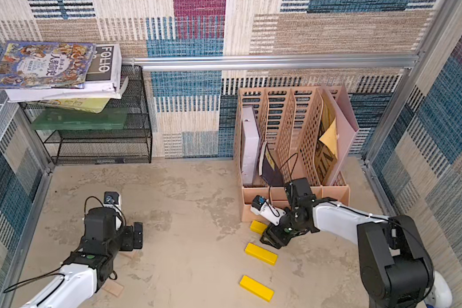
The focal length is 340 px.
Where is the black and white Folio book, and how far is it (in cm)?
(104, 80), 81.0 cm
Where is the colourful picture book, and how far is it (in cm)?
(19, 65), 83.0 cm
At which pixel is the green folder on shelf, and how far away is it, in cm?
(108, 119), 102.0 cm
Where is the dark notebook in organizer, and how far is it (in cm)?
(272, 172), 109.9 cm
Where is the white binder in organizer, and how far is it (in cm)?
(250, 133), 100.7 cm
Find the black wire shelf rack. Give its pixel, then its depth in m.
(132, 144), 1.212 m
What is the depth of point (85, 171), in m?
1.214
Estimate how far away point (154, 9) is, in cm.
85.6
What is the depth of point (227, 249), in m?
0.992
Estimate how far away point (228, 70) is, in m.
1.008
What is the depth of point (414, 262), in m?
0.548
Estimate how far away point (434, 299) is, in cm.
88.7
